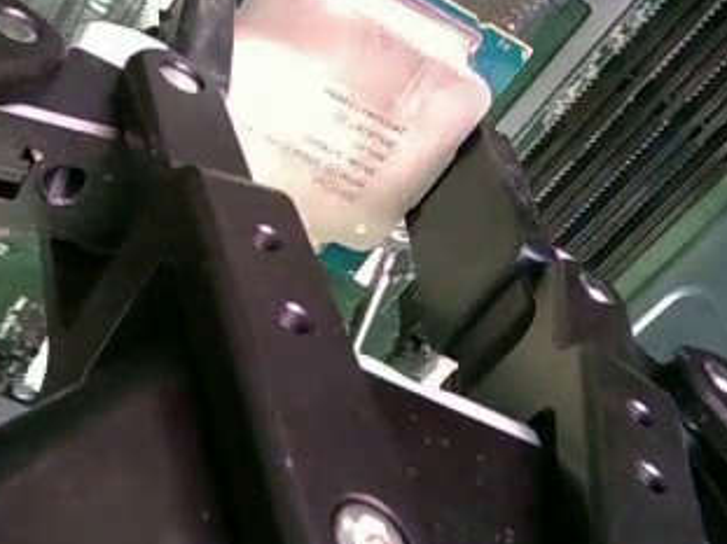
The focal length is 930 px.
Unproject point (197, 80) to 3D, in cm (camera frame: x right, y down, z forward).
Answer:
(-2.0, -2.3, 11.1)

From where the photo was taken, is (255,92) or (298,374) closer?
(298,374)

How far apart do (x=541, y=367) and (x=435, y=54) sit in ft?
0.177

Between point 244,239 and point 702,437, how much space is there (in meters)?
0.062

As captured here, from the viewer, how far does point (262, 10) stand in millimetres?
133

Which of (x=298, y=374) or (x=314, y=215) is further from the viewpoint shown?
(x=314, y=215)

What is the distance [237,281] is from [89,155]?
32mm

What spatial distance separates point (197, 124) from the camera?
101mm

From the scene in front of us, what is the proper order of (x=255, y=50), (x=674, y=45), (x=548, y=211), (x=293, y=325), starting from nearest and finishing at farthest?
(x=293, y=325)
(x=255, y=50)
(x=674, y=45)
(x=548, y=211)

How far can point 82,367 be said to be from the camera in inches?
3.77

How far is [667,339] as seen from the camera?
22.1 centimetres

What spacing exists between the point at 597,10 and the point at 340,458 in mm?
143

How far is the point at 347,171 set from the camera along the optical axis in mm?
151

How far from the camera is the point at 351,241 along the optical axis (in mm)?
161

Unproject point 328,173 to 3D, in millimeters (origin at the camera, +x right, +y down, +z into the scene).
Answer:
(-6, -16, 151)

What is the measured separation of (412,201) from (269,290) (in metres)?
0.080

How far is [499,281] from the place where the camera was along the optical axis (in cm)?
13.0

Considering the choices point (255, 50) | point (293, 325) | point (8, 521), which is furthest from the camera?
point (255, 50)

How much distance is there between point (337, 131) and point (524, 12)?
0.199ft

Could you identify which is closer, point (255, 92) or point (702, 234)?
point (255, 92)

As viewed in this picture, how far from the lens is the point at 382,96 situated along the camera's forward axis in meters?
0.143

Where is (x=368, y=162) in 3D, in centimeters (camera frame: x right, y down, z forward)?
(0.1, -1.8, 15.0)

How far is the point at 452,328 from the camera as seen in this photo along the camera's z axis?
0.443ft
